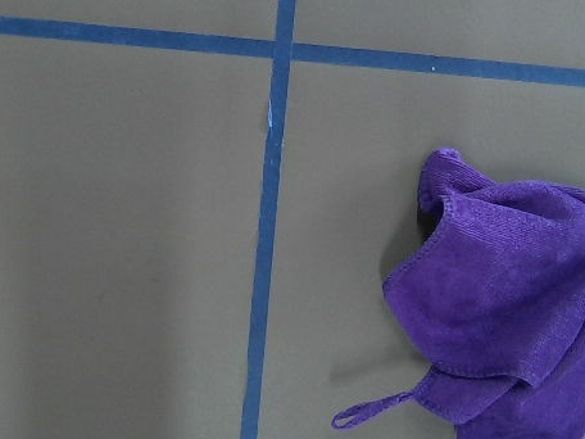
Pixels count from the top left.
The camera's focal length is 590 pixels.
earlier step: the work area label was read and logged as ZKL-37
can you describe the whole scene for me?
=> a crumpled purple cloth lies on a plain grey surface, over on the right side and running out of the frame. a thin loop sticks out from its lower edge. strips of blue tape cross near the top, splitting the surface into sections.
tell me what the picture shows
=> it shows a bunched-up purple cloth on a grey surface marked with crossing strips of blue tape.
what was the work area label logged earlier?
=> the work area label was logged as ZKL-37.
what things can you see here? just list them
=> purple cloth with a hanging loop, blue tape lines, grey surface
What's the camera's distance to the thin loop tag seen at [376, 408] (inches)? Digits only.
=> 14
